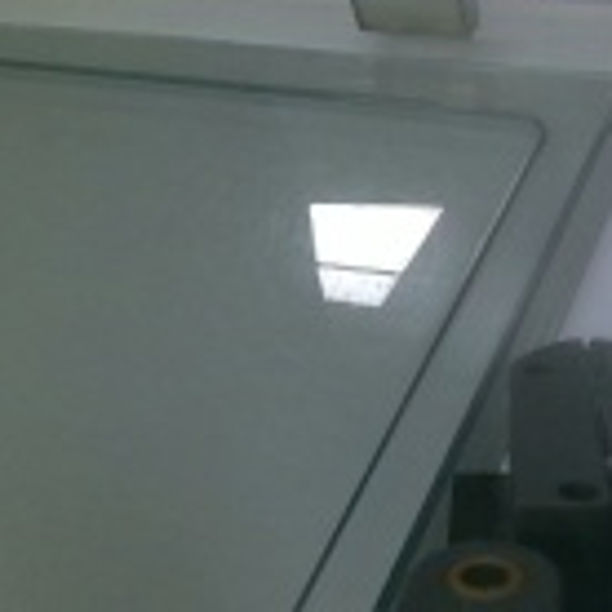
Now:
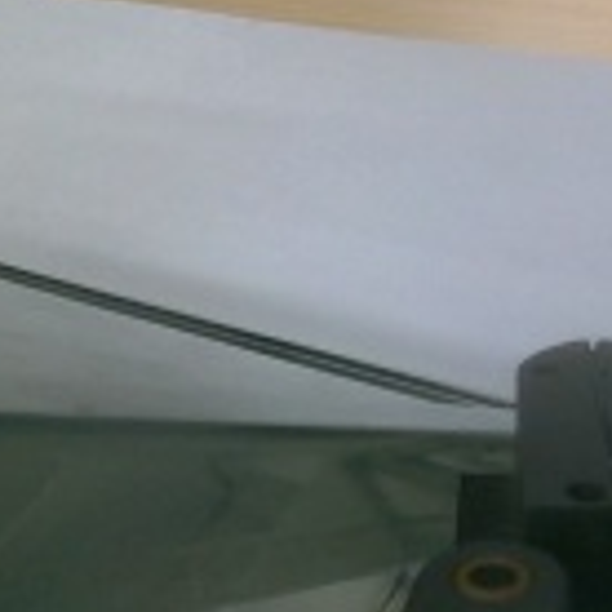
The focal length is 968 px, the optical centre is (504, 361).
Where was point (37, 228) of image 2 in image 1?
out of view
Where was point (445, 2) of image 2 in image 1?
out of view
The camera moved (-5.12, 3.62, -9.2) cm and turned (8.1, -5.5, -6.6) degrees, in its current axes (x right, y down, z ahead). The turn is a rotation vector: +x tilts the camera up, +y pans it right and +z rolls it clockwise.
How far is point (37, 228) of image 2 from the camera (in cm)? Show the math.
Same point in image 1: out of view, so can't triangulate
Depth ≈ 29.4 cm
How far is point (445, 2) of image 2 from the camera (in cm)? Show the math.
Same point in image 1: out of view, so can't triangulate
Depth ≈ 37.1 cm
